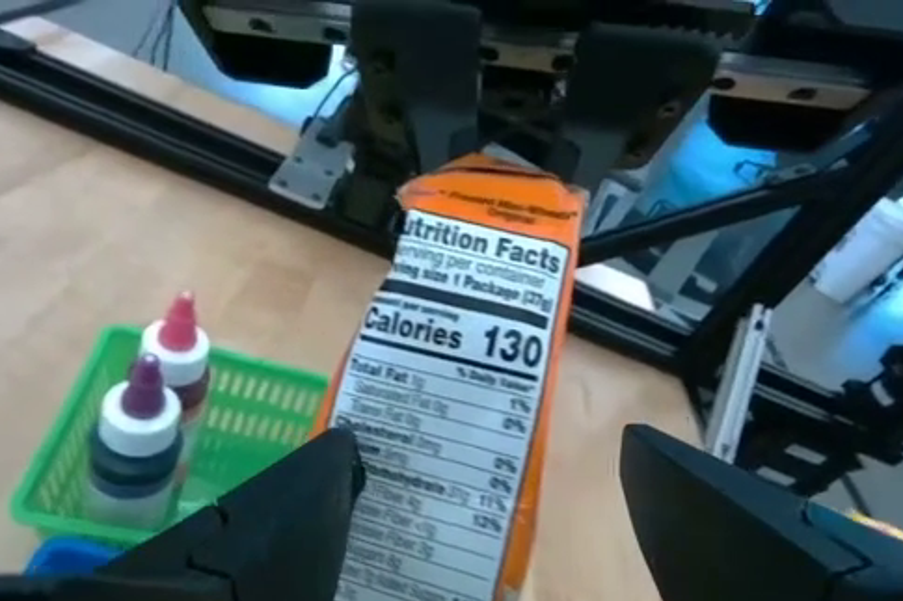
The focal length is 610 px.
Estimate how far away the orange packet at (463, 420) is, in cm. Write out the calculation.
True size ≈ 4.0 cm
Endpoints: (327, 399), (548, 434)
Size in pixels = sqrt((548 - 327)^2 + (434 - 399)^2) = 224 px
Depth = focal length * true size / size in pixels = 610 * 4.0 / 224 = 10.9 cm
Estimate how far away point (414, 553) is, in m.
0.103
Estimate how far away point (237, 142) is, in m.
0.536
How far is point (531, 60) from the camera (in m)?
0.146
